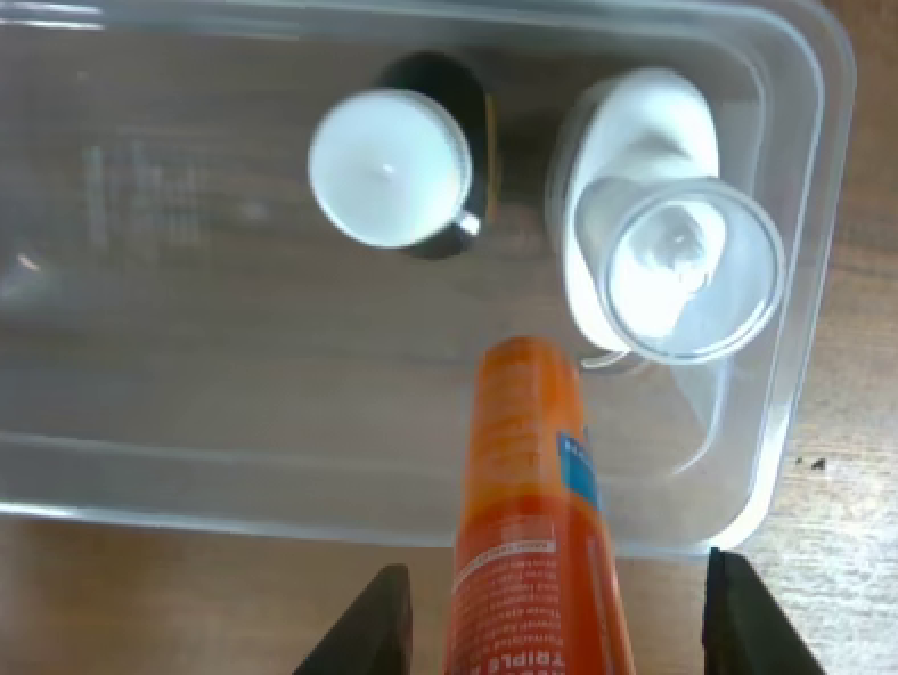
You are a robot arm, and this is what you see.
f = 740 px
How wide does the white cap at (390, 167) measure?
around 0.031 m
